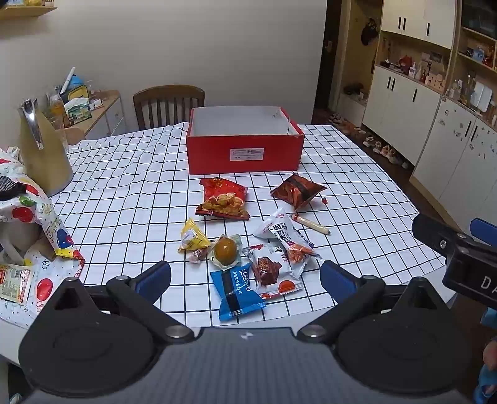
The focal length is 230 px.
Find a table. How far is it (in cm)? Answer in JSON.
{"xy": [357, 192], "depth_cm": 54.3}
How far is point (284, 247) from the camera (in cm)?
38.9
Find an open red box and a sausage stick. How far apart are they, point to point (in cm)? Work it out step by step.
Open red box: at (245, 152), depth ≈ 53.6 cm
Sausage stick: at (310, 223), depth ≈ 44.6 cm
Difference in the image plane ≈ 20.7 cm
Depth difference = 53.6 - 44.6 = 9.0 cm
Distance = sqrt(difference in the image plane^2 + depth difference^2) = sqrt(20.7^2 + 9.0^2) = 22.6 cm
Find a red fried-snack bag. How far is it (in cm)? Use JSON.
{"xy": [223, 199], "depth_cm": 42.9}
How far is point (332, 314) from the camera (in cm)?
6.9
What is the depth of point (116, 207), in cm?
47.0
